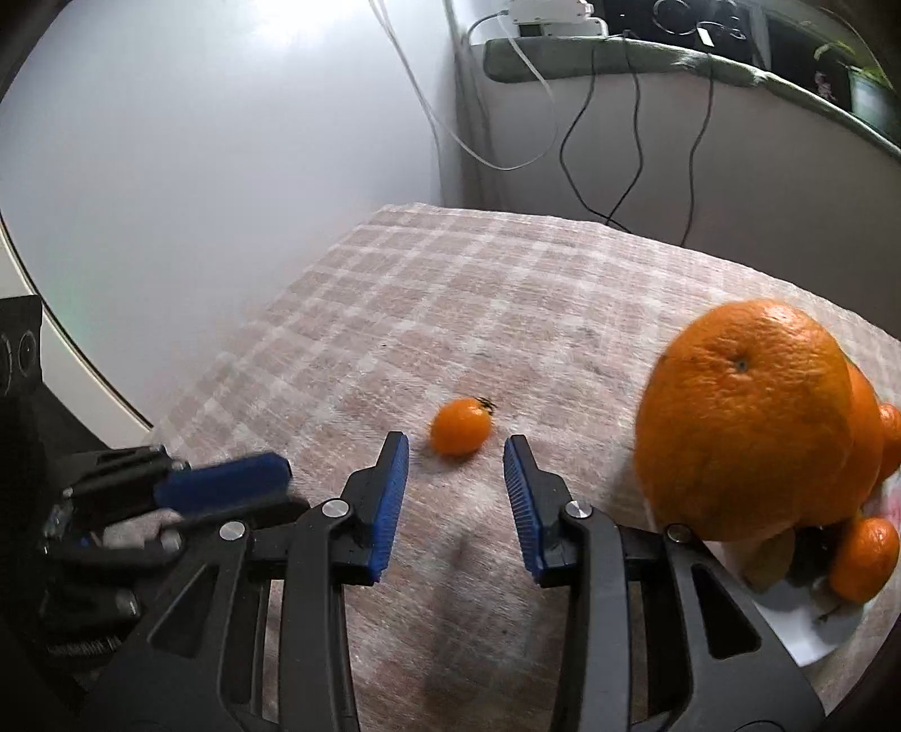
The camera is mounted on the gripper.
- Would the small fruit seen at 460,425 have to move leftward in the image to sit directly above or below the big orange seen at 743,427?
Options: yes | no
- no
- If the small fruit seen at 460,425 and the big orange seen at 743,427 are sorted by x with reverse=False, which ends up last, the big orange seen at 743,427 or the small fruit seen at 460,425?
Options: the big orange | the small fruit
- the big orange
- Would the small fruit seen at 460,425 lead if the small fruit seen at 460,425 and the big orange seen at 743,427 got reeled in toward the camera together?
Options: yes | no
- no
